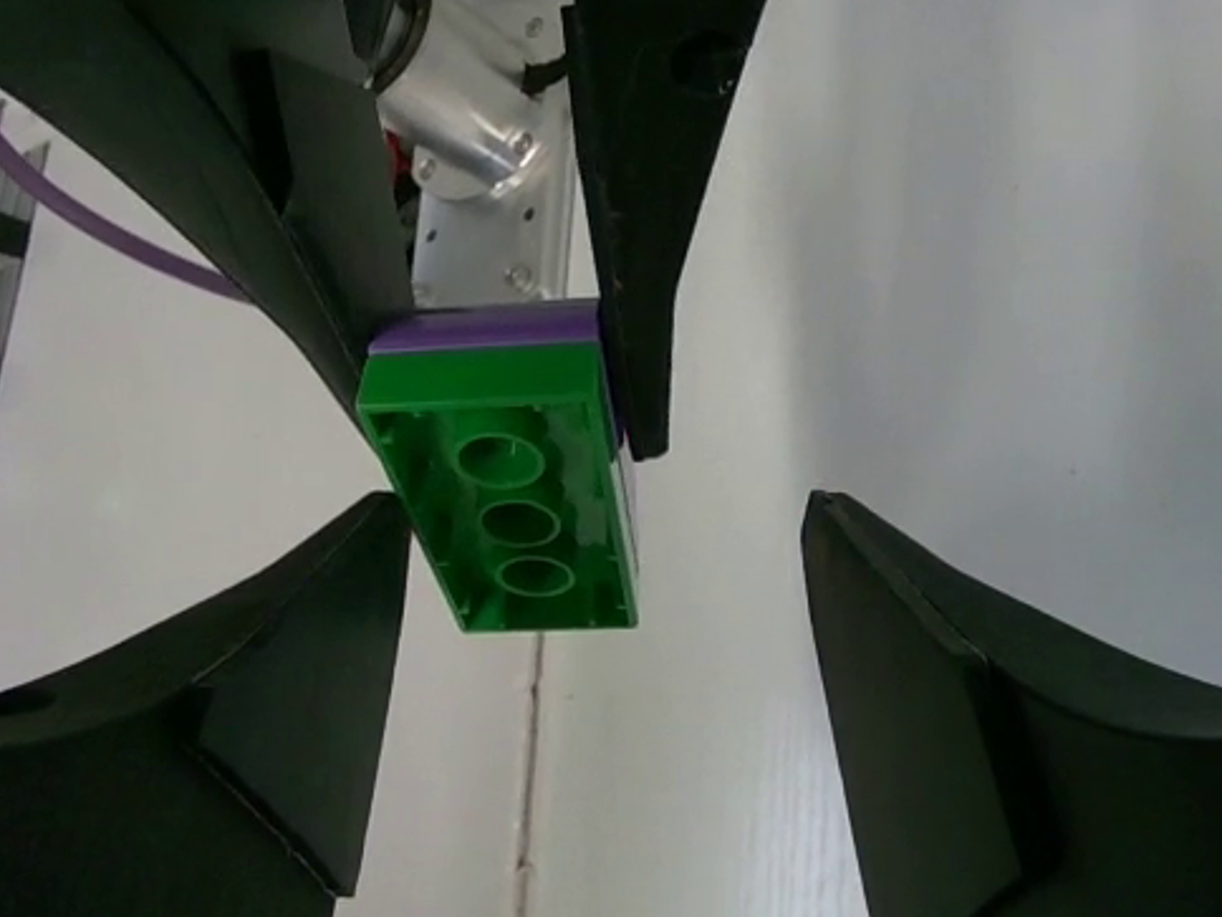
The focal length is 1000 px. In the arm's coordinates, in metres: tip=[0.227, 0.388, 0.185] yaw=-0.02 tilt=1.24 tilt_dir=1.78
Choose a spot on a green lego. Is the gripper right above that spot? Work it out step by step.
Green lego: pixel (496, 438)
Spot straight below the gripper: (605, 517)
Gap right in the picture: about -0.008 m
Gap up in the picture: about 0.010 m
Picture right, in the arm's axes = (cos(yaw), sin(yaw)) = (cos(-0.02), sin(-0.02)) = (1.000, -0.020)
Picture up, in the arm's axes = (-sin(yaw), cos(yaw)) = (0.020, 1.000)
Move = gap right * picture right + gap up * picture up = -0.008 * (1.000, -0.020) + 0.010 * (0.020, 1.000) = (-0.008, 0.010) m
Target = tip + move = (0.227, 0.388) + (-0.008, 0.010) = (0.219, 0.398) m
Length of the move = sqrt((-0.008)^2 + 0.010^2) = 0.013 m
Lined up (within 0.02 m)? 0.013 < 0.02, so yes
